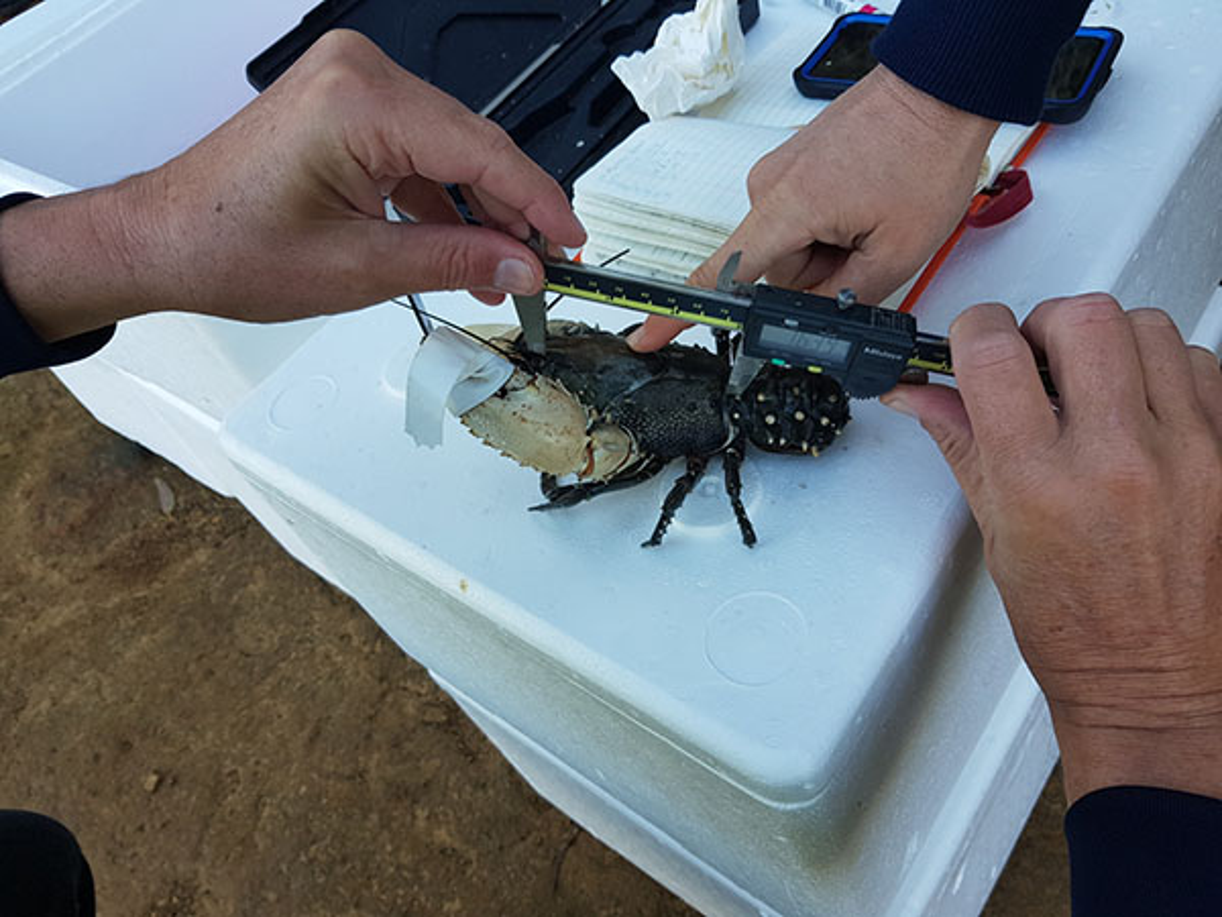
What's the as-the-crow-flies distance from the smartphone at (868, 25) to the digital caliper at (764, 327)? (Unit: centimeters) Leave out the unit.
27.3
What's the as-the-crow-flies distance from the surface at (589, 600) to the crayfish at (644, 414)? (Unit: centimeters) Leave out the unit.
8.3
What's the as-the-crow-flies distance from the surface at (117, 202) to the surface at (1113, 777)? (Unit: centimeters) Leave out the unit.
44.3
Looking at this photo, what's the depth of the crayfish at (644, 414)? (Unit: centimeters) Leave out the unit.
55.7
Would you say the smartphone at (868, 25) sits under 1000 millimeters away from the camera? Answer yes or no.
Yes.
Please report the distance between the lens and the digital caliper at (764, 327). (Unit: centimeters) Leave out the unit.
51.3
